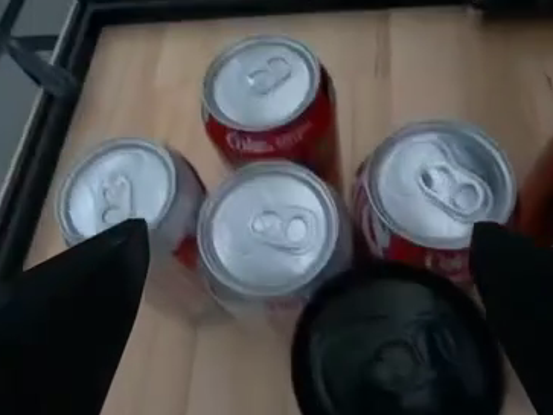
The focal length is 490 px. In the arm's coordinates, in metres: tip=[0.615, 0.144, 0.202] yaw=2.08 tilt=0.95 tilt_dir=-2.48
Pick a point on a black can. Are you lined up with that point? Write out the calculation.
Black can: at (396, 350)
Where the gripper would land, going straight down: (332, 295)
Error right in the image ≈ 0.016 m
Error up in the image ≈ -0.015 m
Image right, in the arm's axes = (cos(yaw), sin(yaw)) = (cos(2.08), sin(2.08)) = (-0.487, 0.873)
Image up, in the arm's axes = (-sin(yaw), cos(yaw)) = (-0.873, -0.487)
Move = error right × image right + error up × image up = 0.016 × (-0.487, 0.873) + (-0.015) × (-0.873, -0.487) = (0.005, 0.021) m
Goal = tip + move = (0.615, 0.144) + (0.005, 0.021) = (0.620, 0.165) m
Distance to move = √(0.005² + 0.021²) = 0.022 m
Lined up (within 0.02 m)? 0.022 ≥ 0.02, so no
